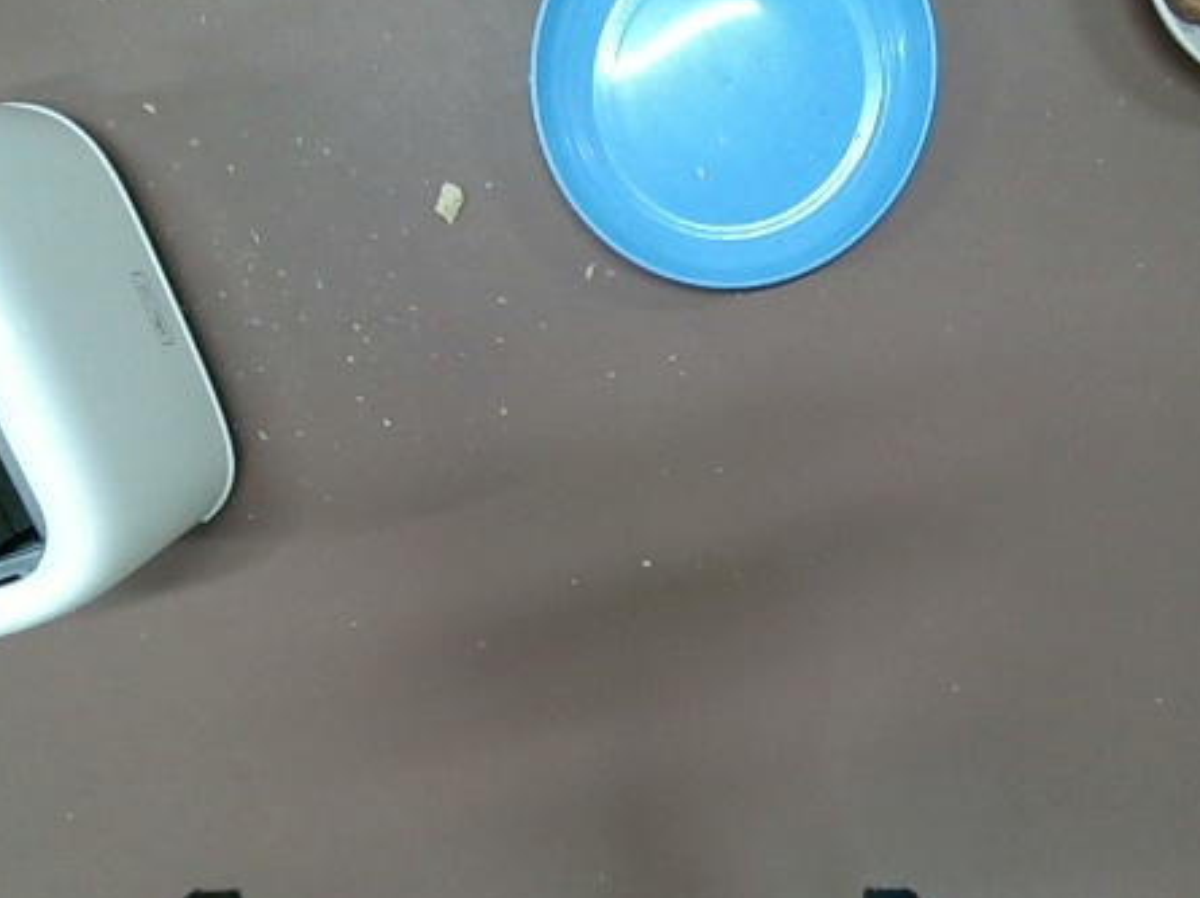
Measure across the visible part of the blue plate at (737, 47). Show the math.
True size ~ 19.8 cm
Edges: (532, 72), (934, 72)
Size in the image = 934 - 532 = 402 px
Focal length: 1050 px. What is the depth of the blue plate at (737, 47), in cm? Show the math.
Depth = focal length * true size / size in the image = 1050 * 19.8 / 402 = 51.7 cm
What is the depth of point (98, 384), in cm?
45.0
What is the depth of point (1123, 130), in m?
0.54
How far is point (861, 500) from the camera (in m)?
0.60
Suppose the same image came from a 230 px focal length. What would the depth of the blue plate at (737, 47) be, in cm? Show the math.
Depth = focal length * true size / size in the image = 230 * 19.8 / 402 = 11.3 cm
